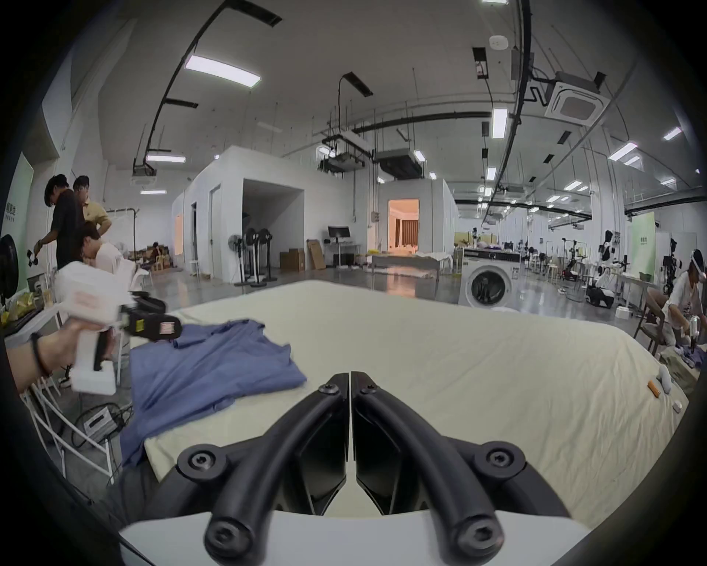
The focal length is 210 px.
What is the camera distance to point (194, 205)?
17.089 feet

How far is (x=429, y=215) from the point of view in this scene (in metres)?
6.519

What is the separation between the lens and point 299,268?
571.6cm

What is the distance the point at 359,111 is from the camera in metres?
5.381

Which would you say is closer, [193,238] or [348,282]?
[348,282]

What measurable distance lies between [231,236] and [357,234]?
14.043 feet

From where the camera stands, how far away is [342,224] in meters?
6.991

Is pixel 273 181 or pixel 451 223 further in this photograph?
pixel 451 223

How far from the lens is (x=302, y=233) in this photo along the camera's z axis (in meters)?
5.768

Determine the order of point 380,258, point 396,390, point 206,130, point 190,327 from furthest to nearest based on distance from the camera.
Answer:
point 206,130 → point 380,258 → point 190,327 → point 396,390

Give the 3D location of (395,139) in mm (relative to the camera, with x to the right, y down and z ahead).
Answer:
(1680, -5828, 7093)

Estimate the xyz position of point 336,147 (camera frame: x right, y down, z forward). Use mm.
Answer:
(-531, -4154, 5516)

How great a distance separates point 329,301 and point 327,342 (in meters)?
0.412

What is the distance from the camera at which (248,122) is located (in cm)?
538.7

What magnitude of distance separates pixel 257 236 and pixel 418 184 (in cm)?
551.2

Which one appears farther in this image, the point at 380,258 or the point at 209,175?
the point at 209,175

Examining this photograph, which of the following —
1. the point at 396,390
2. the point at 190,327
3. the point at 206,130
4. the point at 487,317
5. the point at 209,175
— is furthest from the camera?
the point at 206,130

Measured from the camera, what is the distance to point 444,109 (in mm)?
4527

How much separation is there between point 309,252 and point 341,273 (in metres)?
1.210

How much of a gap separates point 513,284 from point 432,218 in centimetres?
543.9

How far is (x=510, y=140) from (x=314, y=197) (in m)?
5.693

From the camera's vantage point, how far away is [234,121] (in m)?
5.031

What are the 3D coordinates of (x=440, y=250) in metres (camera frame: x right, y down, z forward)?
(2.886, -1.088, 6.536)
